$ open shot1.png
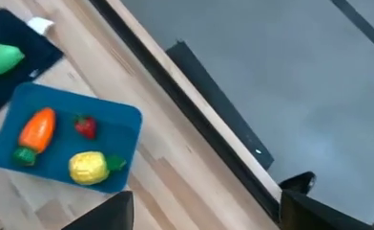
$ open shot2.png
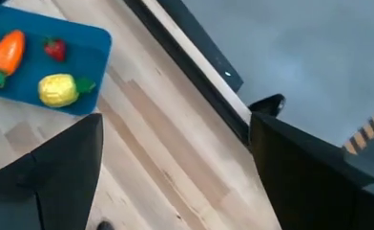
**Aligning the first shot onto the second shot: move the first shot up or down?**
up

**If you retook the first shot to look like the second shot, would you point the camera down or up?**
down

